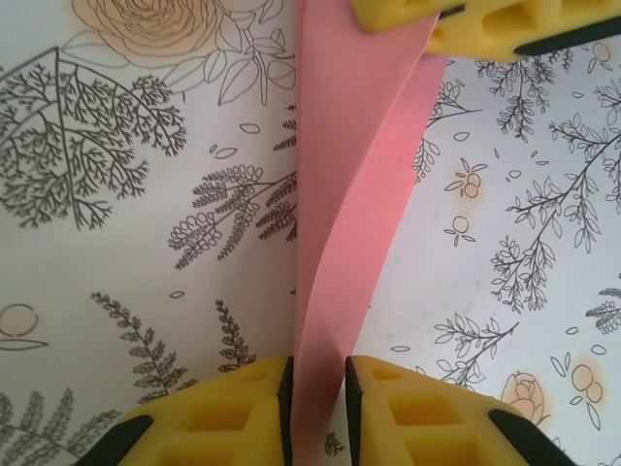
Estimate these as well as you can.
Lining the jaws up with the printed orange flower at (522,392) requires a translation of 62 millimetres right and 22 millimetres down.
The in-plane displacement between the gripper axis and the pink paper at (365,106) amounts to 10 millimetres right and 61 millimetres up.
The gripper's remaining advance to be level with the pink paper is 19 millimetres.
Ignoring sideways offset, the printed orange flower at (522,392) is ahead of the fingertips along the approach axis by 13 millimetres.
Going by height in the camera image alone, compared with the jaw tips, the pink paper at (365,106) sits higher.
